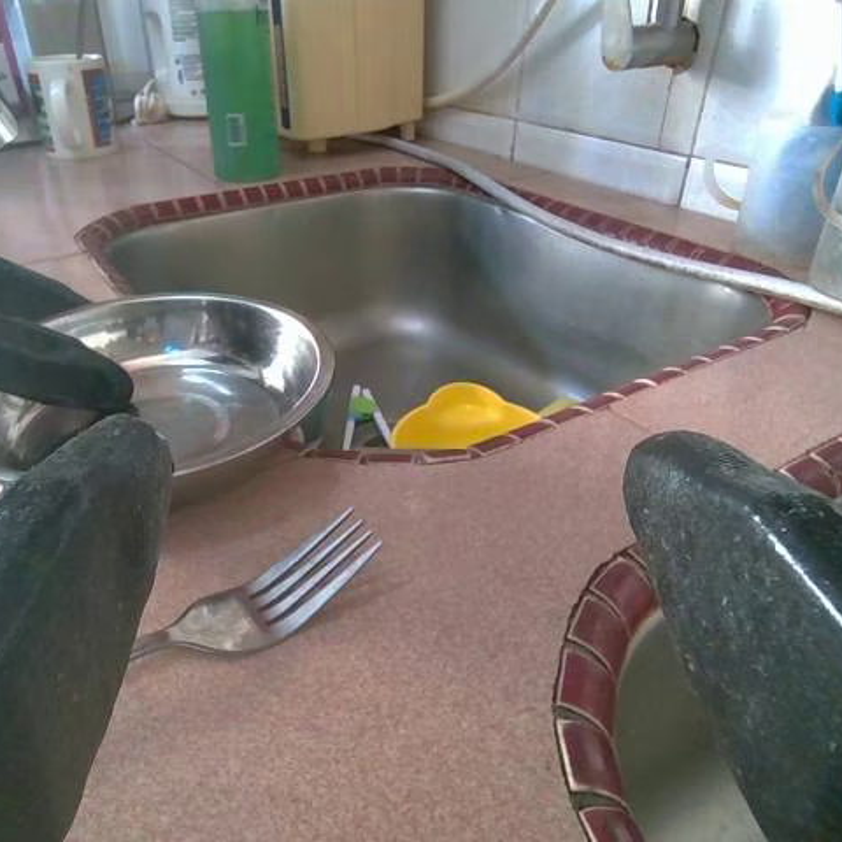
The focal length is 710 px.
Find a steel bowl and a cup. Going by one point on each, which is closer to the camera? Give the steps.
Steel bowl: pixel (227, 369), depth ≈ 31.3 cm
Cup: pixel (71, 97), depth ≈ 69.5 cm
Compare the depths: 31.3 < 69.5
Answer: steel bowl
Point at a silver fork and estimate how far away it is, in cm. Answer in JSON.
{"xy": [246, 618], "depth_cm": 19.6}
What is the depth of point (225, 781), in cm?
15.7
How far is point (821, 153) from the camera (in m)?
0.39
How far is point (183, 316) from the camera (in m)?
0.32
